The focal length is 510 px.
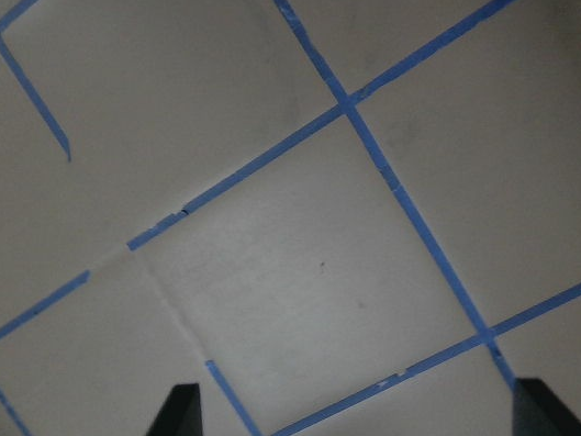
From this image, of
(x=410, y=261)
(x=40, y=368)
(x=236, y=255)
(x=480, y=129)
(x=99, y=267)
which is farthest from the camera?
(x=40, y=368)

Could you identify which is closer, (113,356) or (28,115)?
(28,115)

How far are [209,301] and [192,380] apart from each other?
0.292 feet

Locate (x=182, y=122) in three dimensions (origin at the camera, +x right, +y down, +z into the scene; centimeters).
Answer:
(-9.7, -8.6, 46.3)

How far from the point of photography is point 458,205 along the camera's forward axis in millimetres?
428

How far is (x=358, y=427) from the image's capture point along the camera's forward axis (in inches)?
19.54

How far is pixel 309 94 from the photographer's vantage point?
0.433 m

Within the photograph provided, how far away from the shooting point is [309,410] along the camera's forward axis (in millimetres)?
503

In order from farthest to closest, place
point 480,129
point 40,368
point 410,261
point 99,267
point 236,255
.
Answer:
point 40,368 → point 99,267 → point 236,255 → point 410,261 → point 480,129

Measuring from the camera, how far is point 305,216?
1.505 feet

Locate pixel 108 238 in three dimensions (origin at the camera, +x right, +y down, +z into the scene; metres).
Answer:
(-0.177, 0.020, 0.506)

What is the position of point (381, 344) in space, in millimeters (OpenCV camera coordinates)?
(85, 118, 472)

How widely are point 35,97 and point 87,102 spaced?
0.053 meters

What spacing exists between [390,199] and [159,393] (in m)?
0.311

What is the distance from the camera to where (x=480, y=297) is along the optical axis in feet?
1.449

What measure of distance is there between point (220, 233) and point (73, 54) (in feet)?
0.692

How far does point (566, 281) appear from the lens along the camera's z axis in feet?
1.387

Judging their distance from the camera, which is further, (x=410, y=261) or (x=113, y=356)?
(x=113, y=356)

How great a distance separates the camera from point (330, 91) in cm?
42.9

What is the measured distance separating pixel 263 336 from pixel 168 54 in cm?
27.5

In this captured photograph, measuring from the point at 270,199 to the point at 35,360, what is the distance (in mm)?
319

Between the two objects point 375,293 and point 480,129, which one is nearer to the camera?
point 480,129

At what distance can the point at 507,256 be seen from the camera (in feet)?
1.406
